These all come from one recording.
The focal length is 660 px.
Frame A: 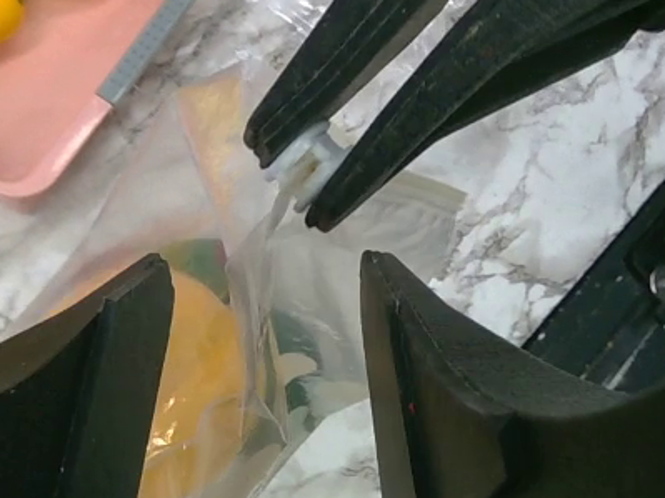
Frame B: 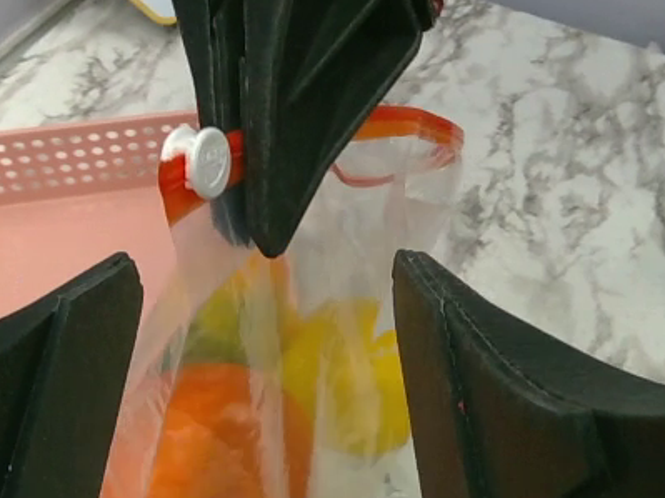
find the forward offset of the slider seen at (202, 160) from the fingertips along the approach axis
1.3 centimetres

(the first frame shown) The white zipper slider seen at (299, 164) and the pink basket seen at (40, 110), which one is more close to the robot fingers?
the white zipper slider

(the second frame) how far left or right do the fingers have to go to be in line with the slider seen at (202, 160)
1.3 centimetres to the left

